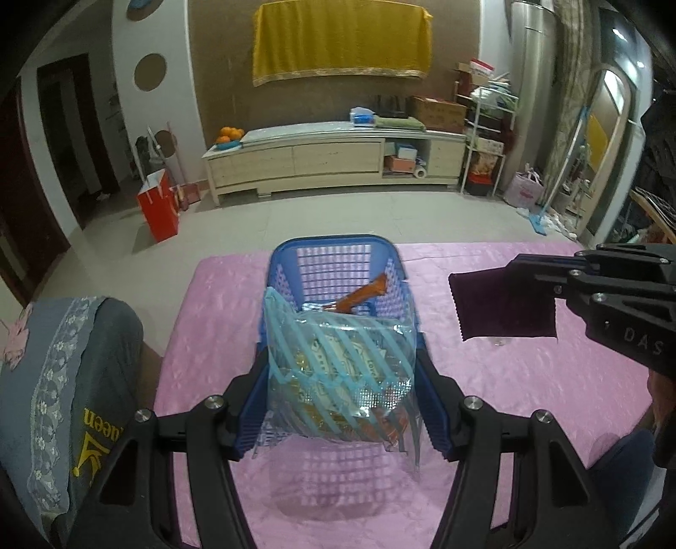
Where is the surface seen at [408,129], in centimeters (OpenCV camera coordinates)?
(41.4, -96.1, 136.5)

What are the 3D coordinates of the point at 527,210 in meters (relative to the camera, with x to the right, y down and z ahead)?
(1.370, -0.545, 1.504)

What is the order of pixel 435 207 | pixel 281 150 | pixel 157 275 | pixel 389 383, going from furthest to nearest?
pixel 435 207 > pixel 281 150 > pixel 157 275 > pixel 389 383

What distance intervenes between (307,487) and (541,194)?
219.7cm

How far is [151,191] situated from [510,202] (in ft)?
7.802

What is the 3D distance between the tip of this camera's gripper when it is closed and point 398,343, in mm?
38

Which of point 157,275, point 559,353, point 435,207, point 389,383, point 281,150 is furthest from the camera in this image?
point 435,207

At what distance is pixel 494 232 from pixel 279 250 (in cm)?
144.1

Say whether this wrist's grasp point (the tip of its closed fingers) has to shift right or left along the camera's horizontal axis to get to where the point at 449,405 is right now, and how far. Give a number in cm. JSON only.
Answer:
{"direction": "right", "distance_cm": 3.5}

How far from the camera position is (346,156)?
57.02 inches

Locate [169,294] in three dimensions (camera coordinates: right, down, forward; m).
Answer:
(-0.830, 0.051, 1.047)

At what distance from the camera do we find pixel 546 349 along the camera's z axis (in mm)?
366

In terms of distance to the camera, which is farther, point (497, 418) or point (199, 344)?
point (199, 344)

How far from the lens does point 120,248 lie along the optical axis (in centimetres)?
132.7

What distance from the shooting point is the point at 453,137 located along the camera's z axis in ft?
4.534

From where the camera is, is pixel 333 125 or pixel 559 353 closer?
pixel 559 353

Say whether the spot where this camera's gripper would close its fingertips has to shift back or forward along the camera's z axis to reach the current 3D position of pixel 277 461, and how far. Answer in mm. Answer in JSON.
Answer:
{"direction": "forward", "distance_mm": 141}

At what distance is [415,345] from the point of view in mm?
104

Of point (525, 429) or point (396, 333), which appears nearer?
point (525, 429)

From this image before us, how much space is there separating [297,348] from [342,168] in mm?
1595

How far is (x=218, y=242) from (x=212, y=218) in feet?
0.942

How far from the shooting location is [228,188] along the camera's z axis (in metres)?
1.495

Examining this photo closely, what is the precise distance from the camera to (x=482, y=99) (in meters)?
1.134

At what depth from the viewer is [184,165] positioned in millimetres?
1585

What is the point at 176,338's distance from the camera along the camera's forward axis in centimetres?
39.7

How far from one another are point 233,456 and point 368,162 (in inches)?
65.51

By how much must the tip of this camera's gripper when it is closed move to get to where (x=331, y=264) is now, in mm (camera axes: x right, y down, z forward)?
(-16, -65, 274)
